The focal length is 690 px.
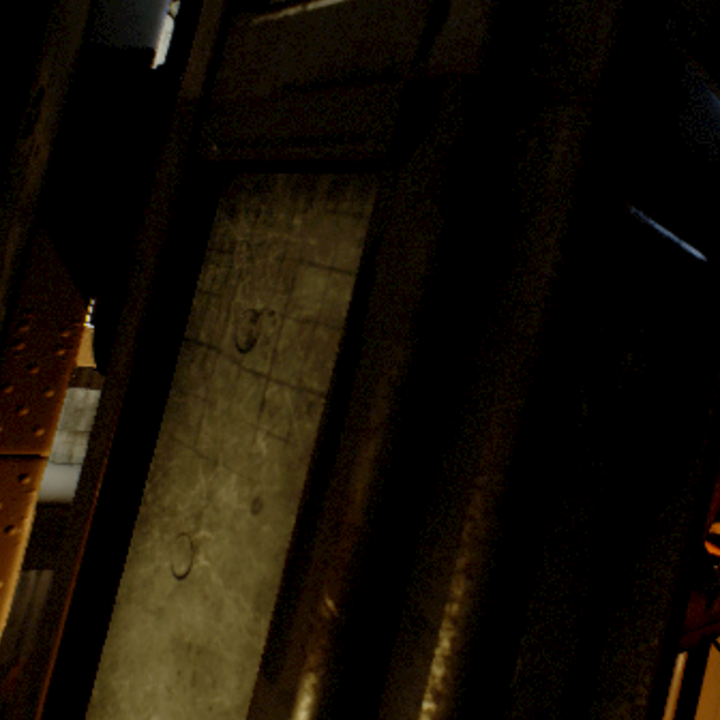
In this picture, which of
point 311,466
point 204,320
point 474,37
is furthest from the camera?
point 204,320

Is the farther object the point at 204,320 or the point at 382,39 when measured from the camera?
the point at 204,320

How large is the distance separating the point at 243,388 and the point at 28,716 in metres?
0.54

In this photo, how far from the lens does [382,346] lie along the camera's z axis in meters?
0.60

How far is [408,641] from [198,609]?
338mm

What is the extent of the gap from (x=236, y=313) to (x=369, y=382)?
358 millimetres

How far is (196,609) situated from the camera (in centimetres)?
88

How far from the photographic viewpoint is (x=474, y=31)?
0.58m

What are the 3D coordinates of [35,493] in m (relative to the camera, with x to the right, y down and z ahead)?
(-1.18, 0.49, 2.92)

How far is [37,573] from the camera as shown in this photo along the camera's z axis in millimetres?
10280

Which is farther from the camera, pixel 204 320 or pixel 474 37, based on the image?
pixel 204 320

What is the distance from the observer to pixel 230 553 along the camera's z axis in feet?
2.76

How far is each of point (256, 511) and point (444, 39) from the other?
1.76 ft

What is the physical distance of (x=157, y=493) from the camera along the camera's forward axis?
100cm

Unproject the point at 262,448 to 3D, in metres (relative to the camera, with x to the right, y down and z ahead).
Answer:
(-0.10, 0.10, 0.83)

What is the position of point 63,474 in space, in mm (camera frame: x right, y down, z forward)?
(-3356, 1306, 9015)

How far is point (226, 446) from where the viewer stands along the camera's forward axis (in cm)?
89

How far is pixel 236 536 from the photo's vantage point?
0.84 m

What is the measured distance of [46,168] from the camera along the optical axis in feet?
8.91

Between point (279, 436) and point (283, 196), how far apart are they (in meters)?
0.30

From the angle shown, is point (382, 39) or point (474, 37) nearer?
point (474, 37)

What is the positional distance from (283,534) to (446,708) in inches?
10.2

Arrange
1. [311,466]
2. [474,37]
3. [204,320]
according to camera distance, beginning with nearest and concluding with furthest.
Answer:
[474,37], [311,466], [204,320]
